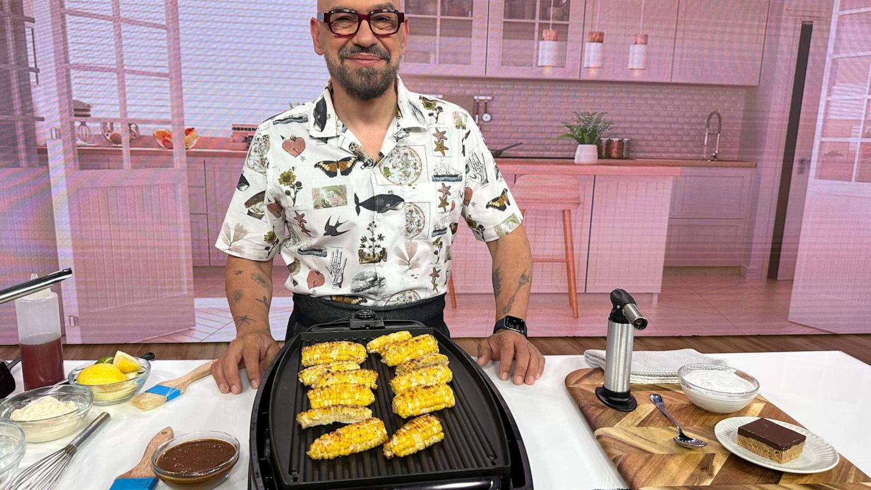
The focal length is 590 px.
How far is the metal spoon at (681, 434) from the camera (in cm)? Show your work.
Opposite edges: (650, 394), (701, 447)
Physical size parallel to the image plane: about 11.5 cm
Size in the image = sqrt((701 - 650)^2 + (447 - 394)^2) = 74 px
Depth = focal length * physical size / size in the image = 590 * 11.5 / 74 = 91.7 cm
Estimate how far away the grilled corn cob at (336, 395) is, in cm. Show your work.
Opposite edges: (307, 396), (374, 394)
Physical size parallel to the image plane: about 10.0 cm
Size in the image = sqrt((374 - 307)^2 + (396 - 394)^2) = 67 px
Depth = focal length * physical size / size in the image = 590 * 10.0 / 67 = 88.1 cm
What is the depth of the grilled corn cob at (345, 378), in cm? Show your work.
Opposite edges: (312, 385), (377, 386)
Physical size parallel to the image plane: about 10.4 cm
Size in the image = sqrt((377 - 312)^2 + (386 - 385)^2) = 65 px
Depth = focal length * physical size / size in the image = 590 * 10.4 / 65 = 94.4 cm
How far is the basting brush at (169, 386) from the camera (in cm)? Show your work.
Opposite edges: (132, 402), (214, 361)
Physical size parallel to the image plane: about 16.9 cm
Size in the image = sqrt((214 - 132)^2 + (402 - 361)^2) = 92 px
Depth = focal length * physical size / size in the image = 590 * 16.9 / 92 = 108.4 cm
